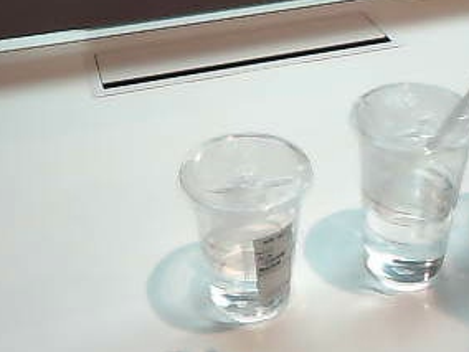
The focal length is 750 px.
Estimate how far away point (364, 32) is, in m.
1.012
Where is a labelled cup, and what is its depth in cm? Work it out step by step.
Position in the image: (246, 182)
Edges: (245, 134), (245, 321)
Size in the image = 321 - 134 = 187 px
True size: about 14.3 cm
Distance = focal length * true size / size in the image = 750 * 14.3 / 187 = 57.4 cm
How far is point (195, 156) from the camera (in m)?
0.549
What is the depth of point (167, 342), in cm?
56.1
